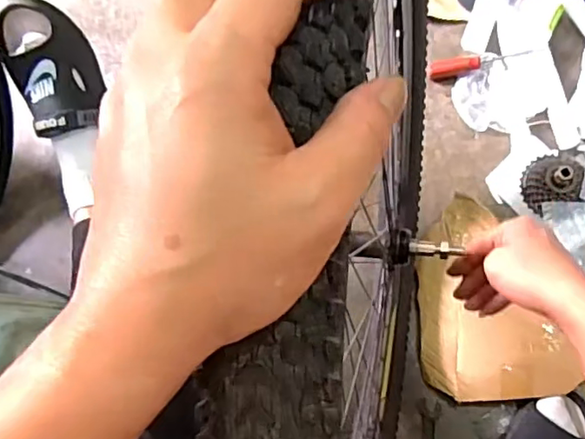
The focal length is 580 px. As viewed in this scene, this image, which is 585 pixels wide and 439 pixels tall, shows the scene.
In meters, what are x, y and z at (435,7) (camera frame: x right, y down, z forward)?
(0.242, -0.352, 0.976)

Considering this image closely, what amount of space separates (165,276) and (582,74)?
2.979 feet

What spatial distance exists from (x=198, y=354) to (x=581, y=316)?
0.319m

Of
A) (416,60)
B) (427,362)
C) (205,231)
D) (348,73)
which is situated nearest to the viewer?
(205,231)

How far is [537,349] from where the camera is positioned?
2.403ft

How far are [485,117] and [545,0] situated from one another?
0.212 meters

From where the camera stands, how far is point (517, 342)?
0.747 meters

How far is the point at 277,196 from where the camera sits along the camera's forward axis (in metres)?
0.175

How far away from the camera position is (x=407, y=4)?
0.626 metres

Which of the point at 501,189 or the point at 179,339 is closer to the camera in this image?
the point at 179,339

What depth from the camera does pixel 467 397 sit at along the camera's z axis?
753mm

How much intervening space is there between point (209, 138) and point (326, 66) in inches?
2.67

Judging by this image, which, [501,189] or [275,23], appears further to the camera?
[501,189]

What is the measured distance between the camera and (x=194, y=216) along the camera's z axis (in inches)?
6.75

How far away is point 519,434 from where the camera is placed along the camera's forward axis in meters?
0.722

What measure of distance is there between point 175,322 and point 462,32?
944 mm

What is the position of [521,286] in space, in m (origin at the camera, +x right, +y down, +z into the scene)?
(0.185, 0.054, 0.445)

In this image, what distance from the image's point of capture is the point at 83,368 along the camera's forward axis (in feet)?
0.576

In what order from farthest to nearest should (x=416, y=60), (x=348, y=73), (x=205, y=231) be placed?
(x=416, y=60) > (x=348, y=73) > (x=205, y=231)

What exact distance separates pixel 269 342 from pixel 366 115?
0.087 metres

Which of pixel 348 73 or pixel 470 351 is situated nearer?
pixel 348 73

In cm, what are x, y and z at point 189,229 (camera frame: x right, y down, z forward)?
(-2.8, 0.4, 17.2)

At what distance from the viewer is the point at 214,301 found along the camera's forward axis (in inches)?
6.94
